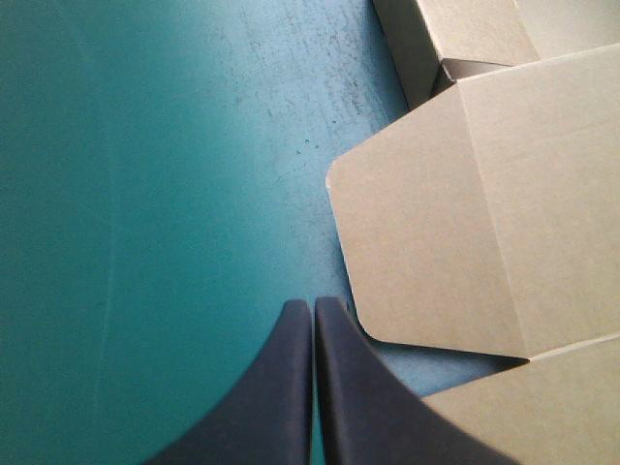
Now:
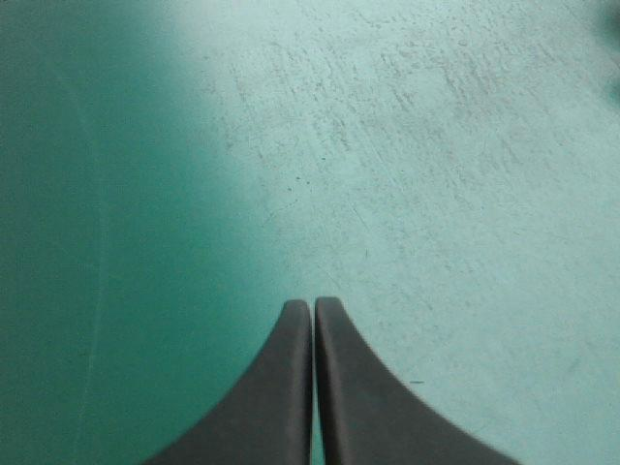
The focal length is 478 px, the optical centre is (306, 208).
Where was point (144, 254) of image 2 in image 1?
[154, 210]
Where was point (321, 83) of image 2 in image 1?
[335, 36]
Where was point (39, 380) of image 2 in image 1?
[58, 326]
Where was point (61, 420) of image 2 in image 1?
[81, 365]
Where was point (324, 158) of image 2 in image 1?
[334, 121]
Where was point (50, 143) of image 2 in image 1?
[56, 86]
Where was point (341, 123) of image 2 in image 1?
[353, 83]
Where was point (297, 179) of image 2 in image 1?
[307, 142]
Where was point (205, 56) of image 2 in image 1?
out of view
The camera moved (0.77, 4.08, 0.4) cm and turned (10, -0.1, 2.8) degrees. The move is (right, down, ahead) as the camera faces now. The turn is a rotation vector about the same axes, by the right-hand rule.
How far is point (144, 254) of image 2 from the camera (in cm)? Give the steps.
In image 1: (154, 210)
Lens distortion: small
Without the rotation = (154, 210) rotated by (-10, 0.1, -2.8) degrees = (155, 302)
Shift in y = 302 - 254 = 48 px
Pixels from centre = 302 - 208 = 94 px
Depth = (focal length * move down - pixels from centre * move ahead) / shift = (478 * 4.08 - 94 * 0.4) / 48 = (1950.24 - 37.6) / 48 = 1912.64 / 48 = 39.8 cm
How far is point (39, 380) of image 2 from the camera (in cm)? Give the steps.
In image 1: (58, 326)
Lens distortion: small
Without the rotation = (58, 326) rotated by (-10, 0.1, -2.8) degrees = (52, 432)
Shift in y = 432 - 380 = 52 px
Pixels from centre = 432 - 208 = 224 px
Depth = (focal length * move down - pixels from centre * move ahead) / shift = (478 * 4.08 - 224 * 0.4) / 52 = (1950.24 - 89.6) / 52 = 1860.64 / 52 = 35.8 cm
